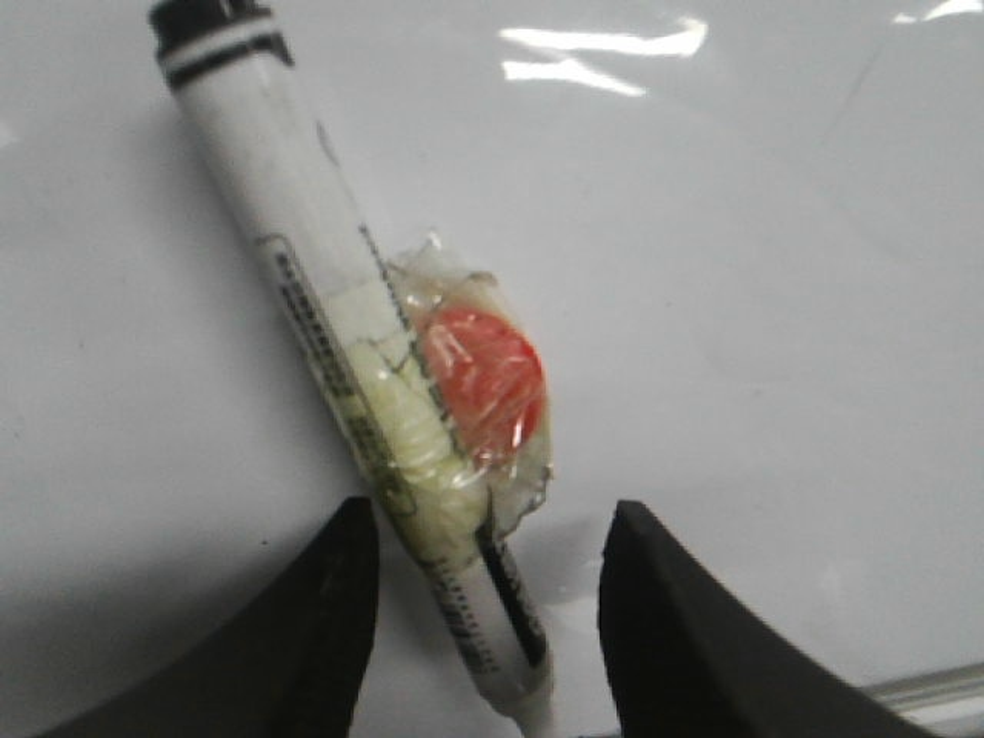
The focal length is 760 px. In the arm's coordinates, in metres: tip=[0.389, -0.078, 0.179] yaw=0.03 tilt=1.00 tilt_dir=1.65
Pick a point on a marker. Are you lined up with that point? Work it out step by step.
Marker: at (223, 57)
Going straight down, the gripper lands at: (490, 553)
Offset right in the image ≈ -0.029 m
Offset up in the image ≈ 0.036 m
Image right, in the arm's axes = (cos(yaw), sin(yaw)) = (cos(0.03), sin(0.03)) = (1.000, 0.030)
Image up, in the arm's axes = (-sin(yaw), cos(yaw)) = (-0.030, 1.000)
Move = offset right × image right + offset up × image up = -0.029 × (1.000, 0.030) + 0.036 × (-0.030, 1.000) = (-0.030, 0.035) m
Target = tip + move = (0.389, -0.078) + (-0.030, 0.035) = (0.359, -0.043) m
Distance to move = √((-0.030)² + 0.035²) = 0.046 m
Lined up (within 0.02 m)? 0.046 ≥ 0.02, so no
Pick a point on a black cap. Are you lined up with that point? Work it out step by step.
Black cap: at (172, 23)
Going straight down, the gripper lands at: (490, 553)
Offset right in the image ≈ -0.034 m
Offset up in the image ≈ 0.039 m
Image right, in the arm's axes = (cos(yaw), sin(yaw)) = (cos(0.03), sin(0.03)) = (1.000, 0.030)
Image up, in the arm's axes = (-sin(yaw), cos(yaw)) = (-0.030, 1.000)
Move = offset right × image right + offset up × image up = -0.034 × (1.000, 0.030) + 0.039 × (-0.030, 1.000) = (-0.035, 0.038) m
Target = tip + move = (0.389, -0.078) + (-0.035, 0.038) = (0.354, -0.040) m
Distance to move = √((-0.035)² + 0.038²) = 0.052 m
Lined up (within 0.02 m)? 0.052 ≥ 0.02, so no
